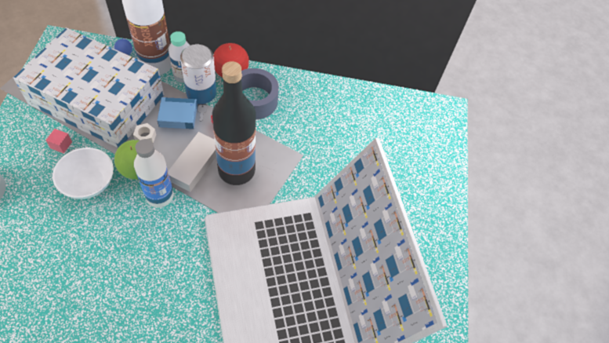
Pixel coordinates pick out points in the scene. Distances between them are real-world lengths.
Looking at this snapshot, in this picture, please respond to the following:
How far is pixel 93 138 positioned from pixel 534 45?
2.271 m

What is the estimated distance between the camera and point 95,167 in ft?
3.470

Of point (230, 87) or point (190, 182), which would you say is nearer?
point (230, 87)

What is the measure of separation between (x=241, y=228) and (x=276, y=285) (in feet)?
0.421

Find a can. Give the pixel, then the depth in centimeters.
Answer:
[198, 73], 107.5 centimeters

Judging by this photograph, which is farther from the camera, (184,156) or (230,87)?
(184,156)

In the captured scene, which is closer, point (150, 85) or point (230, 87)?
point (230, 87)

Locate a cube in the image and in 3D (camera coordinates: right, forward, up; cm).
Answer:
[59, 140], at (-48.7, 105.4, 6.1)

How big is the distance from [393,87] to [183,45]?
0.481 meters

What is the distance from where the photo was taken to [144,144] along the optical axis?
0.900 meters

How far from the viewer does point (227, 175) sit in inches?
40.95

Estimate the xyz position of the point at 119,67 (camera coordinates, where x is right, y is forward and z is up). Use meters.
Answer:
(-0.379, 1.088, 0.213)

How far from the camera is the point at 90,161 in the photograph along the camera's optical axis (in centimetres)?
105.5

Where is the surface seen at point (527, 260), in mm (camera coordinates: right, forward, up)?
(847, 2034, -339)

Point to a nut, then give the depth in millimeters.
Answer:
(144,129), 1107 millimeters

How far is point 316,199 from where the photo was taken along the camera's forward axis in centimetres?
105.3

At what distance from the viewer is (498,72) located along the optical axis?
2.527m

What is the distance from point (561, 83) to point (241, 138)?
2.097 meters

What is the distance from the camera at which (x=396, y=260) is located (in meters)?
0.852

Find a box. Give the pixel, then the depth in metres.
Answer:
(91, 86), 1.056 metres

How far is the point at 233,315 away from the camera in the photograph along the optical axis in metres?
0.924
